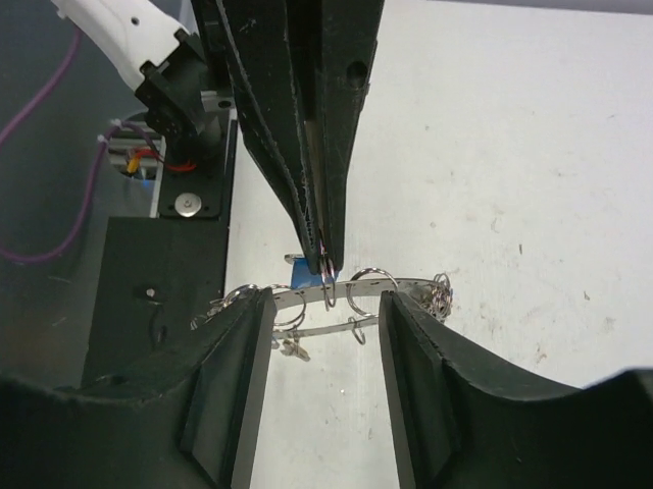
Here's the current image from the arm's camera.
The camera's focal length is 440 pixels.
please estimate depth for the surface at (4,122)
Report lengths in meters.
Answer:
0.535
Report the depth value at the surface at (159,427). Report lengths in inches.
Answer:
2.1
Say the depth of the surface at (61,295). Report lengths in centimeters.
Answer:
47.0
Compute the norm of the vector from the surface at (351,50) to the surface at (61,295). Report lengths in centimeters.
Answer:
44.9
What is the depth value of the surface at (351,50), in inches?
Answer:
5.8
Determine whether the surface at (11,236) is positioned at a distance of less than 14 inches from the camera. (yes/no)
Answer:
no
